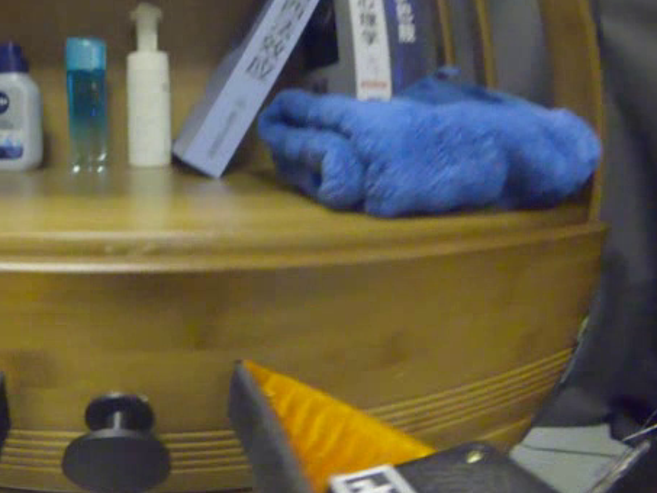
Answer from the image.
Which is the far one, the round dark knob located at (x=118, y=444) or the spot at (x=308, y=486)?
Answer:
The round dark knob located at (x=118, y=444).
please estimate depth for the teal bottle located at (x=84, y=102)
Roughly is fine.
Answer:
37 centimetres.
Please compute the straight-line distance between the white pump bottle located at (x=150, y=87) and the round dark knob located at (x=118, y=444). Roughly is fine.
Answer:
39 centimetres.
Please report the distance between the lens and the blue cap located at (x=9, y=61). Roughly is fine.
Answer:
32 centimetres.
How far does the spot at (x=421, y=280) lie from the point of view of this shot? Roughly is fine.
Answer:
20 centimetres.
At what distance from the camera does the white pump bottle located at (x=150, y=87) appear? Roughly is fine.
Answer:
41 centimetres.
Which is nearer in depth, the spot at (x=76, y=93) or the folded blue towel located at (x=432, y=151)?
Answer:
The folded blue towel located at (x=432, y=151).
